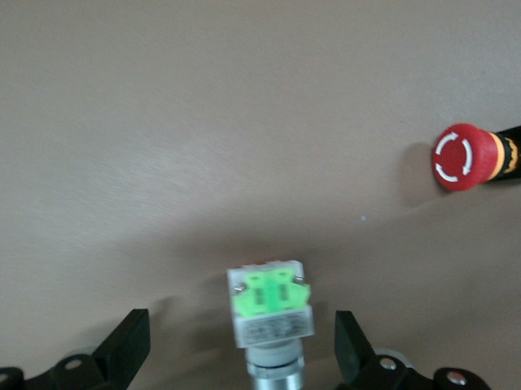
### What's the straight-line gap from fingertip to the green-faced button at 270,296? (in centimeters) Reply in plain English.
The fingertips are 1.9 cm from the green-faced button at 270,296.

